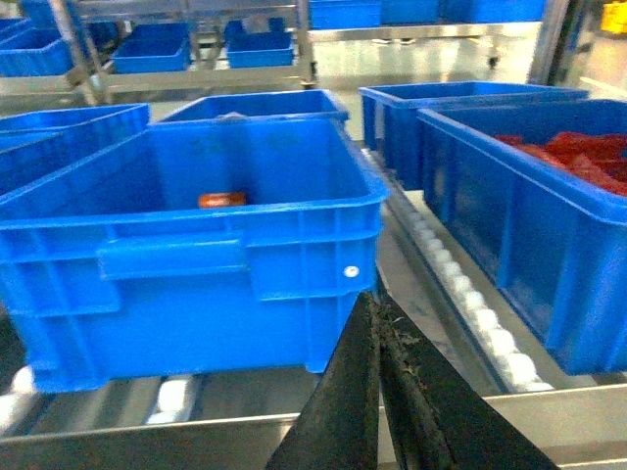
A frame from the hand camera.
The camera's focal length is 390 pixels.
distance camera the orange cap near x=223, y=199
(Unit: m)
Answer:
Somewhere near 0.663 m.
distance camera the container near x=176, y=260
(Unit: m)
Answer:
Somewhere near 0.274 m.
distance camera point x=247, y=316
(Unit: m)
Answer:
Somewhere near 0.314 m.
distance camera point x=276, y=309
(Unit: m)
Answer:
Somewhere near 0.313 m.
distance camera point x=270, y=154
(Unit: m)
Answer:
Somewhere near 0.681 m.
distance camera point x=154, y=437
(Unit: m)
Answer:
Somewhere near 0.298 m.
